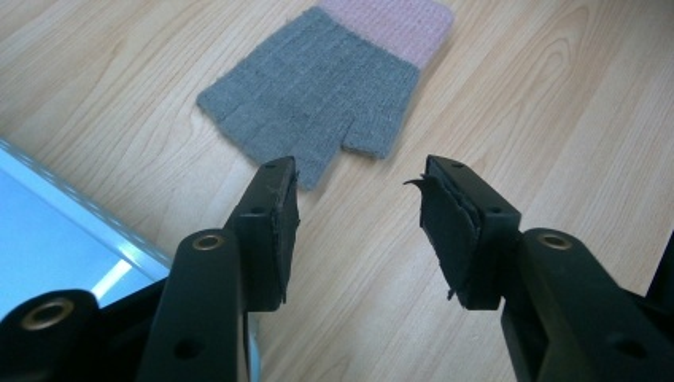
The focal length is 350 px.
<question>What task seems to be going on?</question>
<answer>Probably picking up a glove</answer>
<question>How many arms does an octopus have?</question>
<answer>An octopus has eight arms.</answer>
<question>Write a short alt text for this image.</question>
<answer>A black gripper reaches toward a knitted item on a wood-grain surface.</answer>
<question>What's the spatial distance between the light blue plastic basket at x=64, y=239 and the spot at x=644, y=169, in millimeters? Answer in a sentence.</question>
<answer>My estimate is 355 mm.</answer>
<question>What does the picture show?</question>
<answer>An open black gripper is above a light wood-grain surface, with a grey and pink knitted fingerless glove ahead of it and part of a light blue plastic object at the left.</answer>
